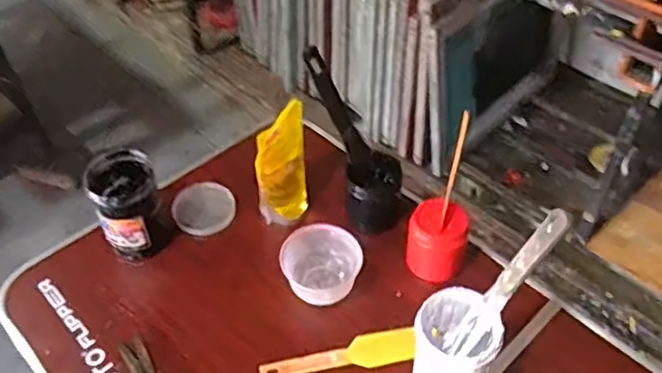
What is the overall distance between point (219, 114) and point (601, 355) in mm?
1855

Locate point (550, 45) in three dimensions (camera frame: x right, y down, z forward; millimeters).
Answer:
(739, -476, 2104)

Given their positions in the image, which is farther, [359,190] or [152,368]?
[359,190]

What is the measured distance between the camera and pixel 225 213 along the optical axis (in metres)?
1.019

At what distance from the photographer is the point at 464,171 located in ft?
6.287

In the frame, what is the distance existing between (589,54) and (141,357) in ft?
7.087

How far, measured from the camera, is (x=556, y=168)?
6.367 ft

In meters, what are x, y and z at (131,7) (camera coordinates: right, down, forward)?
(-0.785, -0.706, 2.482)

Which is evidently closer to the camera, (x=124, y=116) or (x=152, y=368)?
(x=152, y=368)

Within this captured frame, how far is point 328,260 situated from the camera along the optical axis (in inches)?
36.66

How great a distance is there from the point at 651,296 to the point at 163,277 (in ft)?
4.223

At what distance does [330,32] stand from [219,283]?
1.160 metres

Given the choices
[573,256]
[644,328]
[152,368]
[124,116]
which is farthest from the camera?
[124,116]

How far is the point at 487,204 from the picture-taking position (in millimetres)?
1873

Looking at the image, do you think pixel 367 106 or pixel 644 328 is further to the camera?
pixel 367 106

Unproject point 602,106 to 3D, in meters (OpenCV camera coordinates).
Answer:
(0.921, -0.271, 2.113)

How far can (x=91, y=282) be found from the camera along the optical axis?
0.952m

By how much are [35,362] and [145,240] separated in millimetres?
215

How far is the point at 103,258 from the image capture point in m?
0.971

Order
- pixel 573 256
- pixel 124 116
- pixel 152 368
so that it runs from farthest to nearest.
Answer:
pixel 124 116 → pixel 573 256 → pixel 152 368

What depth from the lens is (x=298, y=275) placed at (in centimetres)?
93.5

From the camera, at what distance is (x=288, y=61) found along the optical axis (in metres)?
2.095

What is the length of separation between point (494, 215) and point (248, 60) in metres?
1.121
